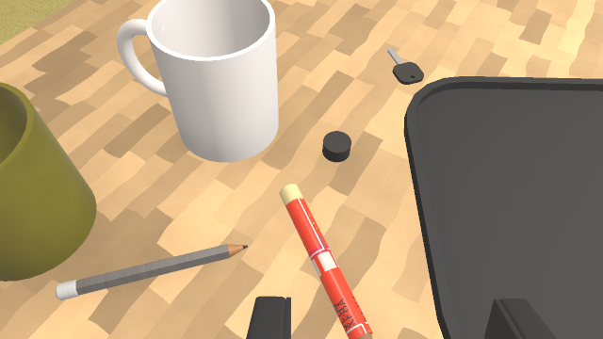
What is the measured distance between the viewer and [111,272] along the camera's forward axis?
24.6 cm

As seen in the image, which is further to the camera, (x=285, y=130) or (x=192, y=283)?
(x=285, y=130)

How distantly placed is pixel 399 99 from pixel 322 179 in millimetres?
104

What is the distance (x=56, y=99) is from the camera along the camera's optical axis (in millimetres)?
340

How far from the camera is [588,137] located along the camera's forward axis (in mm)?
323

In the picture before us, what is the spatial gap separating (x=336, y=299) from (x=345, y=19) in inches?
11.04

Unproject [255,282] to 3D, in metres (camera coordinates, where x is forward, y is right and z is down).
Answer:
(0.254, -0.027, 0.068)

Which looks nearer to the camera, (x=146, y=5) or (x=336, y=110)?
(x=336, y=110)

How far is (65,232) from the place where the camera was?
0.815ft

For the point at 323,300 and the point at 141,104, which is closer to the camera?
the point at 323,300

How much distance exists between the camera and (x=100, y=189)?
0.29 meters

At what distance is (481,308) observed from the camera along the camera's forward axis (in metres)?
0.24

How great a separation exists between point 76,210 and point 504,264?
26.2cm

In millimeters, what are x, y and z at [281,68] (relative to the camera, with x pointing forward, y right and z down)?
(367, -18, -88)

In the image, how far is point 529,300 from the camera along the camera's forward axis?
24.7cm

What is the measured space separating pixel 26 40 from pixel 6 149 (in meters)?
0.17

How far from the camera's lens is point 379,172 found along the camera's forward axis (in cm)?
30.3
